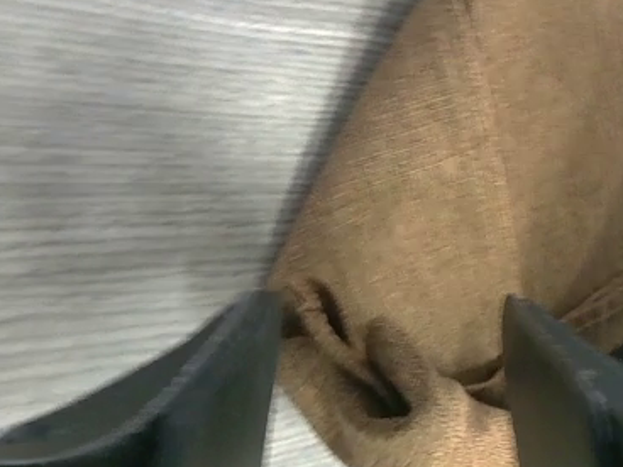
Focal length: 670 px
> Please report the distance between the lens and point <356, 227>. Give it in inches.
7.2
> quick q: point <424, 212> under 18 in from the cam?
Yes
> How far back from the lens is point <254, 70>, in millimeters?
168
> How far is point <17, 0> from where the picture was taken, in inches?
5.6
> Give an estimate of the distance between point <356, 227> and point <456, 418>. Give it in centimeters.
5.8
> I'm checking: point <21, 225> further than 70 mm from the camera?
Yes
